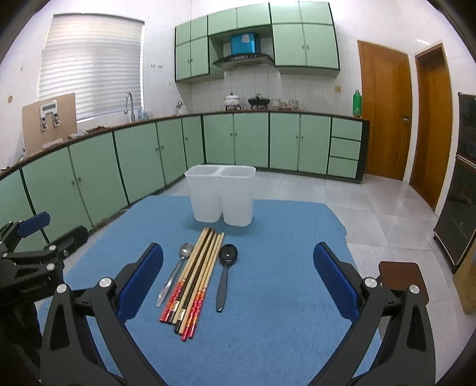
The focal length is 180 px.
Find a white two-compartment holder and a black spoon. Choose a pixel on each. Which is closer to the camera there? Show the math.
White two-compartment holder: pixel (221, 196), depth ≈ 39.2 cm
Black spoon: pixel (226, 272), depth ≈ 28.5 cm
Comparison: 28.5 < 39.2
Closer: black spoon
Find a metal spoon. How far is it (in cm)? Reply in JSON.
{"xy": [166, 288], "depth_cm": 25.0}
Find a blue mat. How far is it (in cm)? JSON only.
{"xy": [268, 297], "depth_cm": 23.8}
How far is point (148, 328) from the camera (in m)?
0.179
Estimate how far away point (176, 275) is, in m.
0.278
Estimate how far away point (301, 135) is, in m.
1.903
